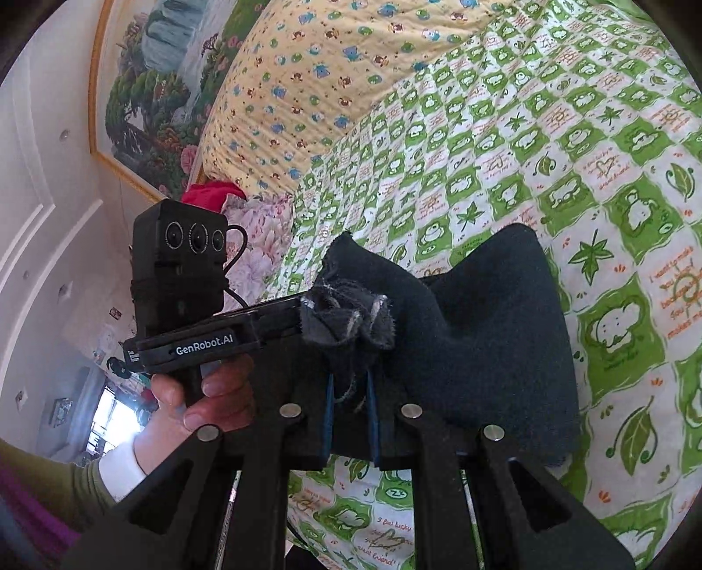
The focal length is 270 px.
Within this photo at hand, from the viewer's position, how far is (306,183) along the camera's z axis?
67.0 centimetres

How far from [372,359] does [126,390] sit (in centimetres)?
322.2

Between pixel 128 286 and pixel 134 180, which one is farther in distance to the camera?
pixel 128 286

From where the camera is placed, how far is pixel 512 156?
0.190 meters

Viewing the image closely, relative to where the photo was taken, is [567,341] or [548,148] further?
[548,148]

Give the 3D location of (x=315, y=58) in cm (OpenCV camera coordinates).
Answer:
(-7.1, -49.0, 41.5)

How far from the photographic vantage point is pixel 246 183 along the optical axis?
0.733m

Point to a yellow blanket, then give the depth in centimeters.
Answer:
(315,88), 48.0 centimeters

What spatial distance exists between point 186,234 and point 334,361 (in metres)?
0.133

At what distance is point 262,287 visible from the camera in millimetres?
626

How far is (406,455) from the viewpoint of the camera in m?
0.065

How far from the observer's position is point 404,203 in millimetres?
312

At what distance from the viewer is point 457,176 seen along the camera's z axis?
242mm

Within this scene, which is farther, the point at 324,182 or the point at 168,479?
the point at 324,182

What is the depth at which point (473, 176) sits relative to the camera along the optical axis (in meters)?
0.224

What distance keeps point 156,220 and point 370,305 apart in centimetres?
13.3

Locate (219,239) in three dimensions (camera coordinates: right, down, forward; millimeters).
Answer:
(-105, -40, 199)

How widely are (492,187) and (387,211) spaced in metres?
0.154

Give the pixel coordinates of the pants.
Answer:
(496, 333)
